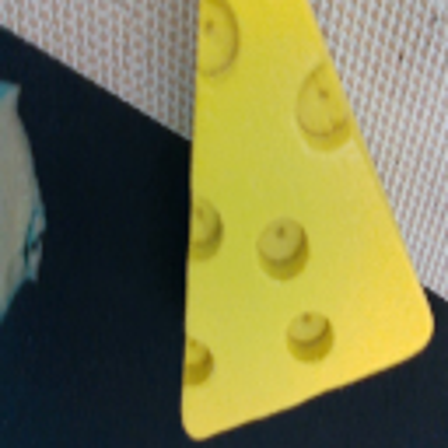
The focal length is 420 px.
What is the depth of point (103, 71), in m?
0.087
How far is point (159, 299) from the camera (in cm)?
11.0
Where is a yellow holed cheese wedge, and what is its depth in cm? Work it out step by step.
Location: (306, 288)
Edge pixels: (193, 216), (392, 223)
Apparent size = sqrt((392 - 193)^2 + (223 - 216)^2) = 199 px
Real size: about 3.4 cm
Distance from the camera = focal length * real size / apparent size = 420 * 3.4 / 199 = 7.2 cm
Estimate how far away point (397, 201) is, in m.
0.099
